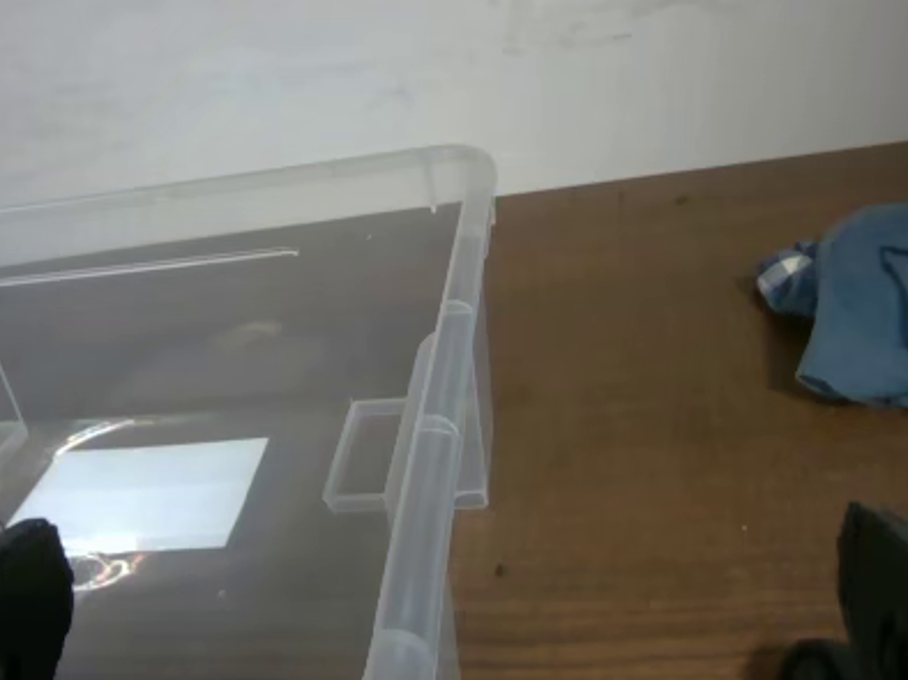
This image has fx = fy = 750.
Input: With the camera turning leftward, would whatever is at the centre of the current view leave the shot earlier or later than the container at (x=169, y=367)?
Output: earlier
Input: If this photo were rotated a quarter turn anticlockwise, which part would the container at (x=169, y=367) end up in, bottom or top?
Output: bottom
